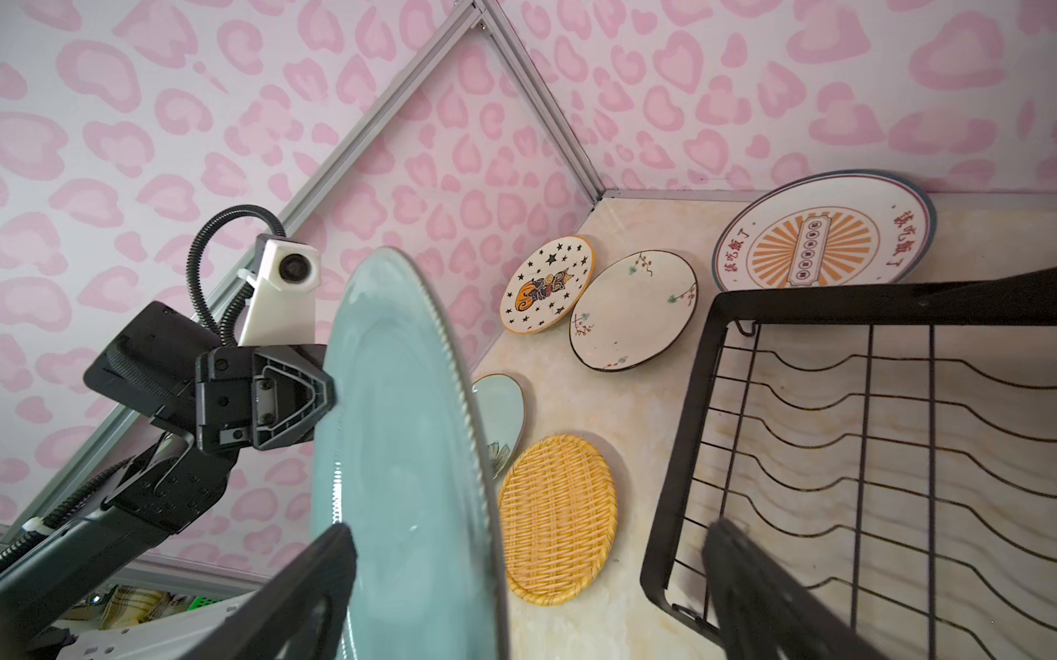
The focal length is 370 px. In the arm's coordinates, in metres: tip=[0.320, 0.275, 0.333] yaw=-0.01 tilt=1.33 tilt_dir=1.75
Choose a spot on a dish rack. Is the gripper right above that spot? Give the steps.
Dish rack: pixel (867, 432)
Going straight down, the gripper lands at: (521, 543)
Offset right in the image ≈ 0.125 m
Offset up in the image ≈ 0.126 m
Image right, in the arm's axes = (cos(yaw), sin(yaw)) = (cos(-0.01), sin(-0.01)) = (1.000, -0.010)
Image up, in the arm's axes = (-sin(yaw), cos(yaw)) = (0.010, 1.000)
Move = offset right × image right + offset up × image up = 0.125 × (1.000, -0.010) + 0.126 × (0.010, 1.000) = (0.126, 0.125) m
Goal = tip + move = (0.320, 0.275) + (0.126, 0.125) = (0.446, 0.400) m
Distance to move = √(0.126² + 0.125²) = 0.177 m
Lined up (within 0.02 m)? 0.177 ≥ 0.02, so no
